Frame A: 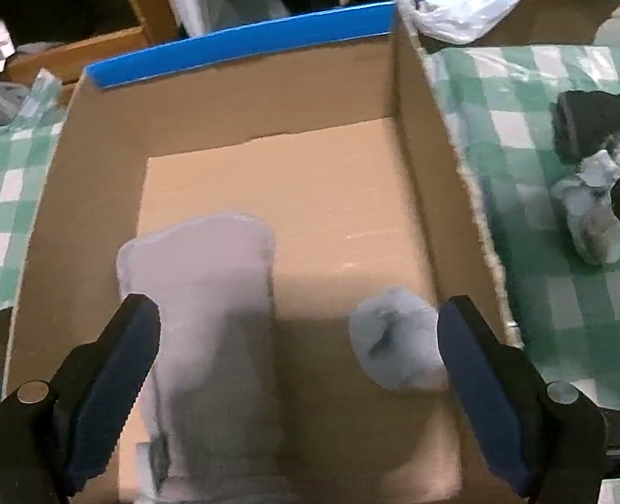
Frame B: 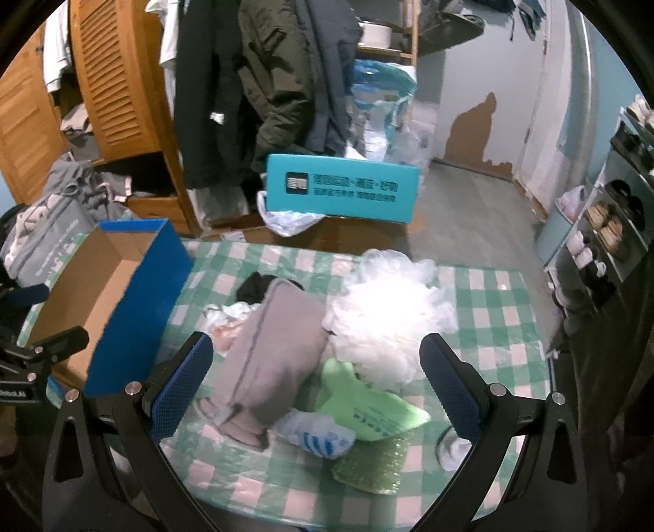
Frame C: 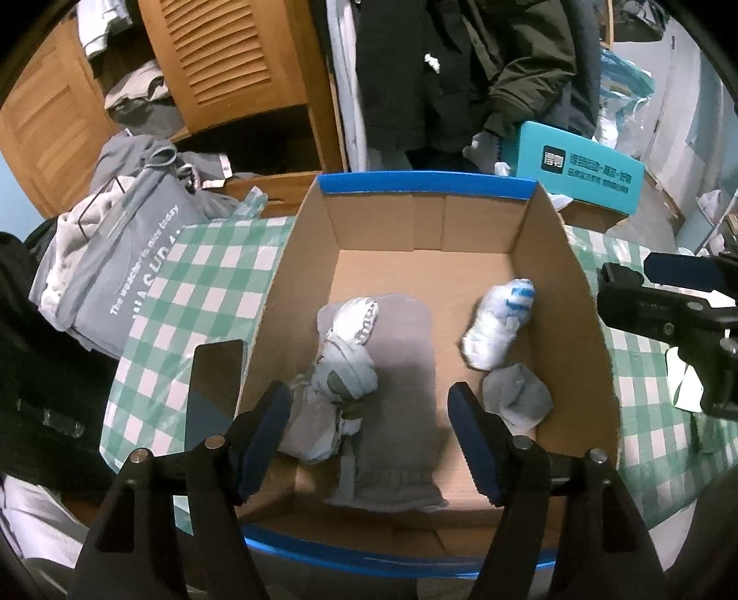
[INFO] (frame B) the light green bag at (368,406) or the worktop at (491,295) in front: light green bag
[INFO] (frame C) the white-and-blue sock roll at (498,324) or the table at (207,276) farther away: table
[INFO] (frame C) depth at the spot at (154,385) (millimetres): 280
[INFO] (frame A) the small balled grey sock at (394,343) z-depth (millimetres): 233
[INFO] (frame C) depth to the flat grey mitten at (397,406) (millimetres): 199
